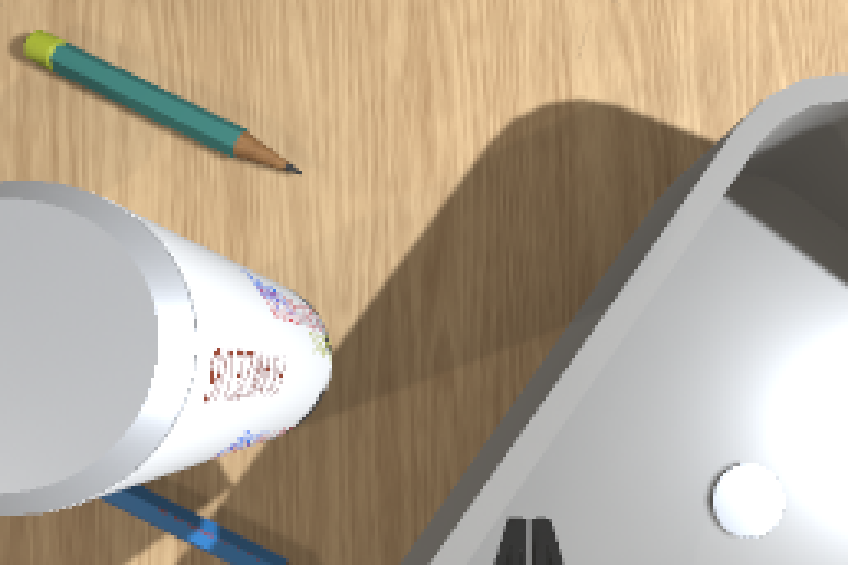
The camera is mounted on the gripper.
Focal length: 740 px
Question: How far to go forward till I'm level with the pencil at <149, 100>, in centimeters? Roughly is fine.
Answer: About 13 centimeters along the axis.

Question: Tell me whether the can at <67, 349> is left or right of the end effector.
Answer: From what I can see, left.

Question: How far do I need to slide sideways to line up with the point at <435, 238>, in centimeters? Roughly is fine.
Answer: Close to 3 centimeters to the left.

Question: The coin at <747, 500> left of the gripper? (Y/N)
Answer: N.

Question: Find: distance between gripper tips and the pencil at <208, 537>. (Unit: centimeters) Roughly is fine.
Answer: Roughly 13 centimeters.

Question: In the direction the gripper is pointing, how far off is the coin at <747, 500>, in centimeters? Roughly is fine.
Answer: Around 8 centimeters forward.

